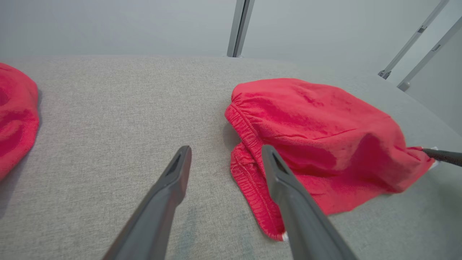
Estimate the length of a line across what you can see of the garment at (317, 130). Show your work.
True span ≈ 18.0 cm
Edges: (297, 79), (350, 210)
Span in pixels = √((350 - 297)² + (210 - 79)²) = 141 px
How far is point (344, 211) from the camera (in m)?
0.198
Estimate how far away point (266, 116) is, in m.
0.191
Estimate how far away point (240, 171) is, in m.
0.188
